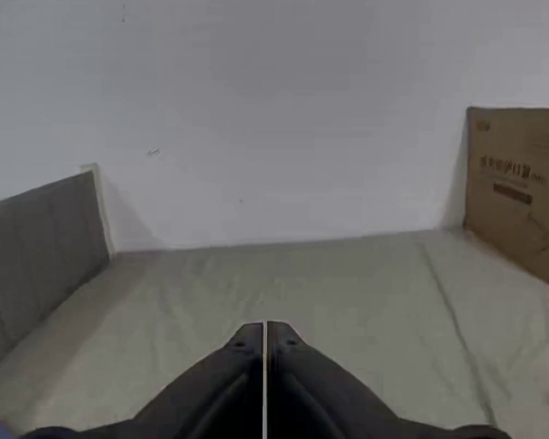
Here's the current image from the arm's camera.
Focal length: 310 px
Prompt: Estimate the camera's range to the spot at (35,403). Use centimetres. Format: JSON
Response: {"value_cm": 41.1}

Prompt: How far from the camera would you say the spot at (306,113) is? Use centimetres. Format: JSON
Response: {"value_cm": 106.3}

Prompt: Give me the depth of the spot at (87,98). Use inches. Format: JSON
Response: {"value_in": 40.4}

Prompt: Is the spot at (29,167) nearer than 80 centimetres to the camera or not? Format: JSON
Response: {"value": false}

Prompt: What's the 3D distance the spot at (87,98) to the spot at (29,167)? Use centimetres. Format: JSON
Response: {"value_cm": 44.8}

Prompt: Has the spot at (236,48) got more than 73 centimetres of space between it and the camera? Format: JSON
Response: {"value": true}

